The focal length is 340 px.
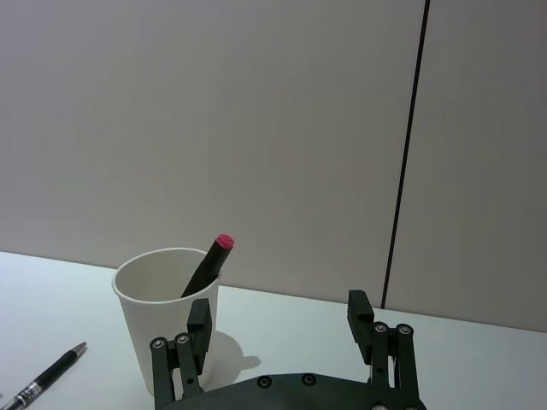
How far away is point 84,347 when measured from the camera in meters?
0.342

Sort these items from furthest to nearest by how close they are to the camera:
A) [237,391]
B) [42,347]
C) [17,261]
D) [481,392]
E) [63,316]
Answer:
[17,261], [63,316], [42,347], [481,392], [237,391]

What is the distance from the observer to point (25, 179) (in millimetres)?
480

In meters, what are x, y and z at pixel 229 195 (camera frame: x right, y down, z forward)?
(-0.052, -0.013, 0.415)

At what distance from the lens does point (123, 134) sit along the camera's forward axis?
422 millimetres

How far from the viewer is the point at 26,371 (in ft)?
1.046

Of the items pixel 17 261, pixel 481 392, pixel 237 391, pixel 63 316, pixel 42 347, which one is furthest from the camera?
pixel 17 261

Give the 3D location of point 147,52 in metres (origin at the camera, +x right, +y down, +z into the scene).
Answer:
(-0.141, -0.174, 0.380)

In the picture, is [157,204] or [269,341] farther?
[157,204]

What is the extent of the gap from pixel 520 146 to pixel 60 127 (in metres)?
0.533

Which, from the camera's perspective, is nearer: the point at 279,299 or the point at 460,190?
the point at 460,190

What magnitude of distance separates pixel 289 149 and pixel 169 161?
153mm

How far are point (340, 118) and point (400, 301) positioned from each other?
0.231 m

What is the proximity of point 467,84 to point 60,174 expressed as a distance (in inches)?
19.96

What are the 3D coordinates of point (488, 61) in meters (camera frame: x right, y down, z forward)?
(0.200, -0.132, 0.307)

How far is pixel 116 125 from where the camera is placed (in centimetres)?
42.0

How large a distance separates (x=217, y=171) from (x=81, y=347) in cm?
23.6

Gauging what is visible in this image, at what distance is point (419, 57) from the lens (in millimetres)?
320

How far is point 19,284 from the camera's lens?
1.480 ft

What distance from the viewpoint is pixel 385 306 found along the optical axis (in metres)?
0.415

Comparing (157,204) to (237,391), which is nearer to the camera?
(237,391)

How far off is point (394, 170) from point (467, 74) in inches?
4.35

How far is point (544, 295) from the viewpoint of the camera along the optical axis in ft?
1.197
